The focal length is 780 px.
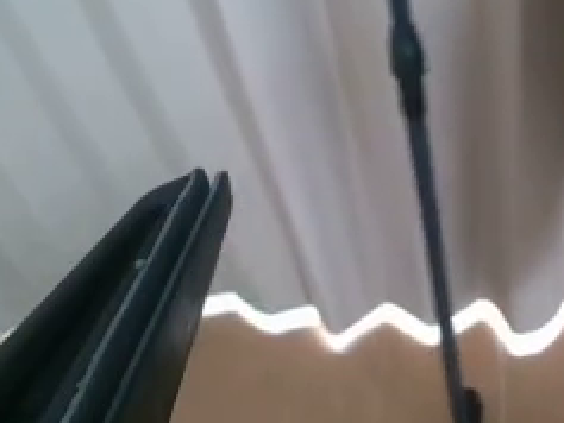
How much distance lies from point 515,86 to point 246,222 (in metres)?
0.58

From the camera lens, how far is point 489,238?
1.36 metres

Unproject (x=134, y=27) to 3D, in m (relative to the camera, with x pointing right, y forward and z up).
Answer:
(-0.214, 1.258, 0.279)

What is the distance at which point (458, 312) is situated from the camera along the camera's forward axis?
4.983 feet

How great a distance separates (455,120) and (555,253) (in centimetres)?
33.2

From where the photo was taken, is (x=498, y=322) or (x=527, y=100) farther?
(x=498, y=322)

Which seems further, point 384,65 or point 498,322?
point 498,322

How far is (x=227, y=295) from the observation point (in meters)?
1.66

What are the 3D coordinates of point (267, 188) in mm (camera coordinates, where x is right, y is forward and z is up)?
(-19, 1416, 40)

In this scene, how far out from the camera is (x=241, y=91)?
128.3cm

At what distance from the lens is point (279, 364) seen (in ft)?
5.21

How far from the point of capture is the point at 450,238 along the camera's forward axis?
1389 millimetres

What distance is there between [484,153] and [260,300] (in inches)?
23.88

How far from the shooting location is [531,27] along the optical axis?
1068 millimetres

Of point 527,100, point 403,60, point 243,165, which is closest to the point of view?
point 403,60

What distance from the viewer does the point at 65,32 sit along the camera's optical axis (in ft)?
4.25

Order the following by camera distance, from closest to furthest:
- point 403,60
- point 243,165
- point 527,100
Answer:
point 403,60
point 527,100
point 243,165

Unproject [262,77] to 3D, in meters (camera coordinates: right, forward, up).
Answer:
(-0.024, 1.250, 0.209)

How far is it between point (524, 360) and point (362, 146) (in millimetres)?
523

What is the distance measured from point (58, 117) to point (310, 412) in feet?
2.24

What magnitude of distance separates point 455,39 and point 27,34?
0.66m

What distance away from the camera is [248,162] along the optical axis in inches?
54.62

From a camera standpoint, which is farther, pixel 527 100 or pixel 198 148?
pixel 198 148
